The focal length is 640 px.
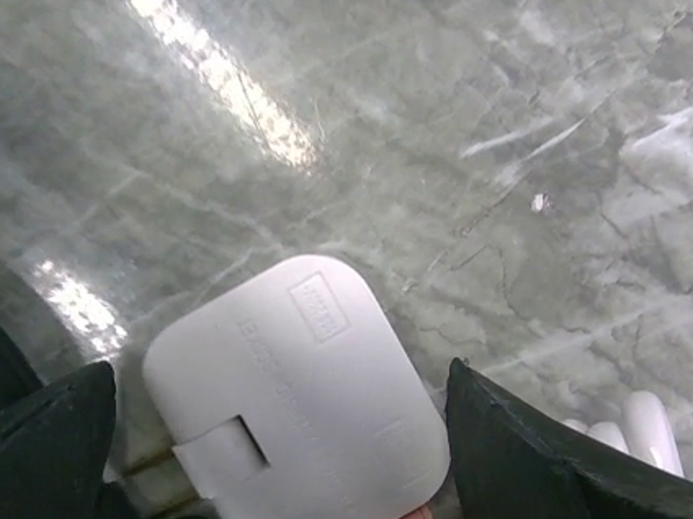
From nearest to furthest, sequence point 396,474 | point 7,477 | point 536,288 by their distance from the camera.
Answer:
point 7,477 → point 396,474 → point 536,288

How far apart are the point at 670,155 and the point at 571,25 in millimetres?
41

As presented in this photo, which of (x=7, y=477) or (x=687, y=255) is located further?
(x=687, y=255)

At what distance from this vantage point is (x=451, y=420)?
5.56 inches

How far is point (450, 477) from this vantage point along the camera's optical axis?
0.530ft

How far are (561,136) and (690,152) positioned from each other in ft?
0.110

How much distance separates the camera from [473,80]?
0.164 m

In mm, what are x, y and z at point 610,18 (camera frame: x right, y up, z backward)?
(65, 60, -168)

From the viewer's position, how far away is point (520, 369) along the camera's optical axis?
6.48 inches

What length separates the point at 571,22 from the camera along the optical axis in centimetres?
16.7

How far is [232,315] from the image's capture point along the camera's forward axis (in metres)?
0.141

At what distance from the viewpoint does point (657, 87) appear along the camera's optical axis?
169mm

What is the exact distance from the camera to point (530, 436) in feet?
0.324

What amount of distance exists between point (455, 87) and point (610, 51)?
40mm

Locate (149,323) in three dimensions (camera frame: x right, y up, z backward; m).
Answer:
(-0.049, -0.016, -0.155)

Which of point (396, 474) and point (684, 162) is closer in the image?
point (396, 474)

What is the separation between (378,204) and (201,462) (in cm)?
7.5

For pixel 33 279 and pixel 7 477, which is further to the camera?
pixel 33 279

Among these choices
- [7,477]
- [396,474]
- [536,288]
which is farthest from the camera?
[536,288]

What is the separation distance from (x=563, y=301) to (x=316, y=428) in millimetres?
71

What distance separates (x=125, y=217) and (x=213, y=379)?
0.154 ft

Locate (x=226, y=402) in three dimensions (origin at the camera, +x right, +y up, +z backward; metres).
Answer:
(-0.027, -0.032, -0.141)

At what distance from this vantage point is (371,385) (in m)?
0.144
